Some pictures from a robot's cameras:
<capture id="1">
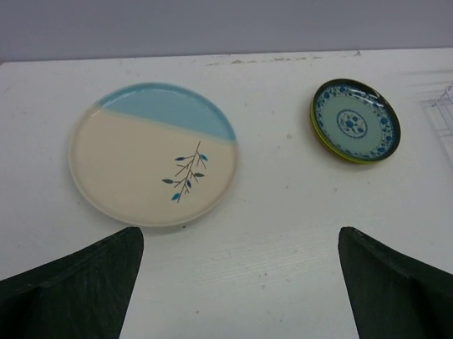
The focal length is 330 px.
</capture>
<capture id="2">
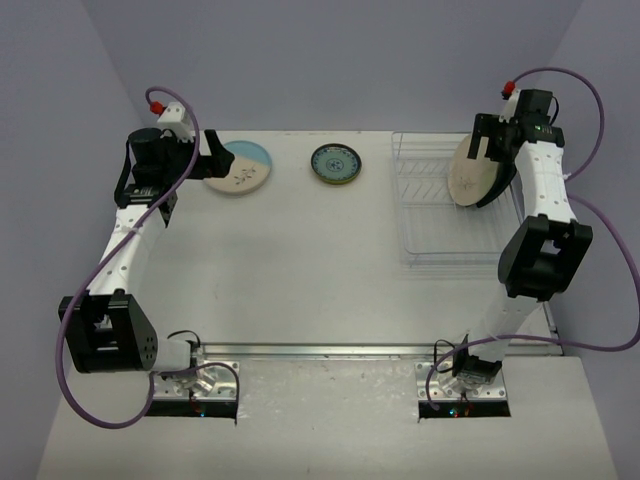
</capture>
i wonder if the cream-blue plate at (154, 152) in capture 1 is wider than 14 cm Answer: yes
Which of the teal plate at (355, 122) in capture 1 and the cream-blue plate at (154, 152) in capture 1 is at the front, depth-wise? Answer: cream-blue plate
